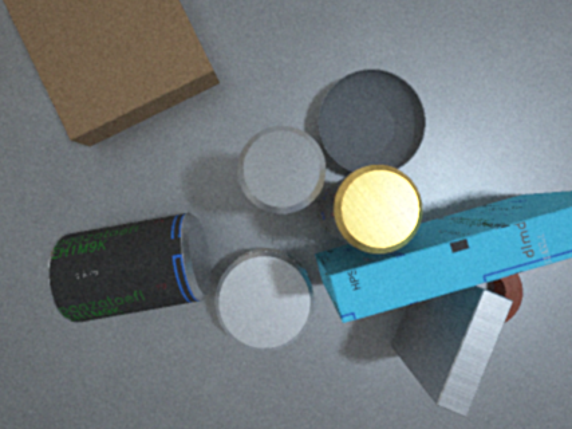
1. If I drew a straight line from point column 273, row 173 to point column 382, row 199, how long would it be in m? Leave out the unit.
0.065
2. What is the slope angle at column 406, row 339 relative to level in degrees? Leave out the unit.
90
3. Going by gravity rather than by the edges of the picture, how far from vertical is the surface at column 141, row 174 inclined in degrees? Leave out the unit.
90
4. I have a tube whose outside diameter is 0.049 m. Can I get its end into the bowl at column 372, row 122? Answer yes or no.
yes
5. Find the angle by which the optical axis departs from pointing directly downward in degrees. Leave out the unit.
0
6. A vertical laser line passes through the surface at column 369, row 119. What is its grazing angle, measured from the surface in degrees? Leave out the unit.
90
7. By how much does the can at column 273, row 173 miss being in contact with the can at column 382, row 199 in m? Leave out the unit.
0.009
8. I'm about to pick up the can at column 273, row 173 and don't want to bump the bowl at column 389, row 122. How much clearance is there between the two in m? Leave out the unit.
0.021
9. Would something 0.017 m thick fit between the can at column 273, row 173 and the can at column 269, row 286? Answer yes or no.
yes
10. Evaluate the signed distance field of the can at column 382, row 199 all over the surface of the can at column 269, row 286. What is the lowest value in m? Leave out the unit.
0.038
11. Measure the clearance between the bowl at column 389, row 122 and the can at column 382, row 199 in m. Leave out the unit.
0.006
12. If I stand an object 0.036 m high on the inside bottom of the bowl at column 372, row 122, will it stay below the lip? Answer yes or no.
no
